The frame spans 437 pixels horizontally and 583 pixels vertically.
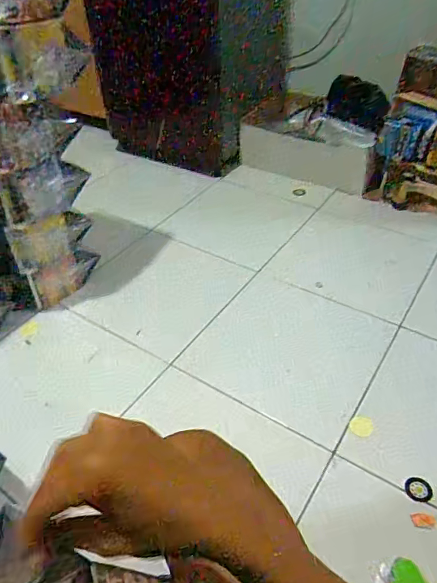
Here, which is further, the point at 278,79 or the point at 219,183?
the point at 278,79

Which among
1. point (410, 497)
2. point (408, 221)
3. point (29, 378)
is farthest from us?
point (408, 221)

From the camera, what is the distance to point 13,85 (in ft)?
2.776

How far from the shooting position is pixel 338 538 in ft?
2.842

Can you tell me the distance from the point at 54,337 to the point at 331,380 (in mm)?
653

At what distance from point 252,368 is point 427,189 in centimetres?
78.4

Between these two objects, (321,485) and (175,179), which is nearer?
(321,485)

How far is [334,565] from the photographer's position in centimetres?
86.4

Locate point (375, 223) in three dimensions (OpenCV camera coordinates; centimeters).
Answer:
(52.1, -22.7, 152.4)

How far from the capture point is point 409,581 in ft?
2.145

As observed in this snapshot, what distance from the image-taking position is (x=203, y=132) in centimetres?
157.0

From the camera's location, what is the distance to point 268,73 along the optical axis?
1.762 meters

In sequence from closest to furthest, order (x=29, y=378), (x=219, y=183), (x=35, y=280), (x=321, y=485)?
(x=321, y=485)
(x=29, y=378)
(x=35, y=280)
(x=219, y=183)

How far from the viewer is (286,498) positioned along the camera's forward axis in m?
0.925

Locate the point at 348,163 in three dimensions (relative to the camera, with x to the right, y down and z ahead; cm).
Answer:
(45.3, -44.6, 159.7)

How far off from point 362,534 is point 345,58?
1496 millimetres

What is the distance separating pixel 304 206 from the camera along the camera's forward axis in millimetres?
1547

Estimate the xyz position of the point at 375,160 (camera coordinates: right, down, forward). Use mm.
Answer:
(524, -437, 1527)

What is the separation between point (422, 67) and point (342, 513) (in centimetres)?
127.4

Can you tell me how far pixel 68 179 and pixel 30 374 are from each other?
0.438 m

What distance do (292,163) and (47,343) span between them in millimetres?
1133

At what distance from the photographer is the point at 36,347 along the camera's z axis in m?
1.061

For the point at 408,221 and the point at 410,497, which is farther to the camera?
the point at 408,221
